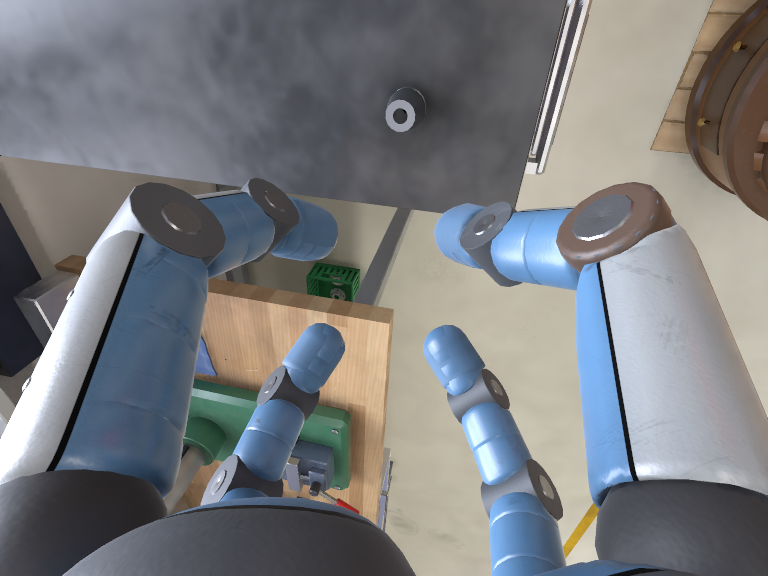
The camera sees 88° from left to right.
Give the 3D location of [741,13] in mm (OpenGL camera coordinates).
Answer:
(913, 701, -1015)

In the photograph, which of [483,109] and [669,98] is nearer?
[483,109]

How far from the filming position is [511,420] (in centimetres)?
16.2

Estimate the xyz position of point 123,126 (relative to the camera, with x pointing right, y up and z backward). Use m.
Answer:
(-0.273, 0.169, -0.416)

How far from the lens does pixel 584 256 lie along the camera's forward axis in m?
0.083

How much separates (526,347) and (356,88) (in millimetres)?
1613

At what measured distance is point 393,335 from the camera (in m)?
1.884

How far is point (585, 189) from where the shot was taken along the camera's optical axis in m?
1.334

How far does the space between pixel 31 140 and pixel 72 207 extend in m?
0.633

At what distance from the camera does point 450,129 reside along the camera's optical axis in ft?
1.145

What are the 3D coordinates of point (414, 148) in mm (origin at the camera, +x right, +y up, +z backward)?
(28, 128, -365)

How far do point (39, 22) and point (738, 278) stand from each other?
1.877 m

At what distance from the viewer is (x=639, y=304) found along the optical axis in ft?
0.217

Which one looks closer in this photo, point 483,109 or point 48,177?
point 483,109

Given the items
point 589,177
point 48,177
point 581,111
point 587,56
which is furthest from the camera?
point 589,177

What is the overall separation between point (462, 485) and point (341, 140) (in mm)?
2537

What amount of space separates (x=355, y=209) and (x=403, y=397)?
107.3 centimetres

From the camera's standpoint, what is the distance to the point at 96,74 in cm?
39.1

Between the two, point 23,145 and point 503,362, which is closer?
point 23,145

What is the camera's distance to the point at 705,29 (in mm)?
1043

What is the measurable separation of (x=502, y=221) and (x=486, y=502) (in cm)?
10.5

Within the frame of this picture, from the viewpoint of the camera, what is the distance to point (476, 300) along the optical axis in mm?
1674

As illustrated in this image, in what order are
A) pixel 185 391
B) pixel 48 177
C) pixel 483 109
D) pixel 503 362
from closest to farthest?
pixel 185 391 → pixel 483 109 → pixel 48 177 → pixel 503 362
